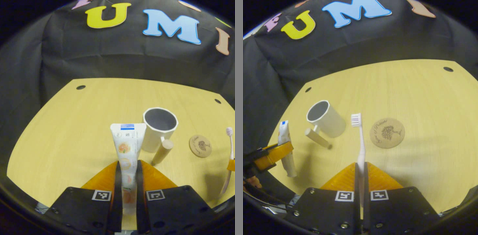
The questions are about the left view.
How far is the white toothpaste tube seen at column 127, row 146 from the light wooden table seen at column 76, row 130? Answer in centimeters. It comes to 26.4 centimeters.
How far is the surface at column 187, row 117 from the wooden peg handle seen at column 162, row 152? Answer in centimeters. It comes to 29.1 centimeters.
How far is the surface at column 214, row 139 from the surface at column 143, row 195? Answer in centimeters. It comes to 40.4 centimeters.
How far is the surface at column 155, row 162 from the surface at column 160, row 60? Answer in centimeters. It comes to 68.3 centimeters.
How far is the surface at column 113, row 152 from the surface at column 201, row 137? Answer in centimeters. It comes to 31.6 centimeters.
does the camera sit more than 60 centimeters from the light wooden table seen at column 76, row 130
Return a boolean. False
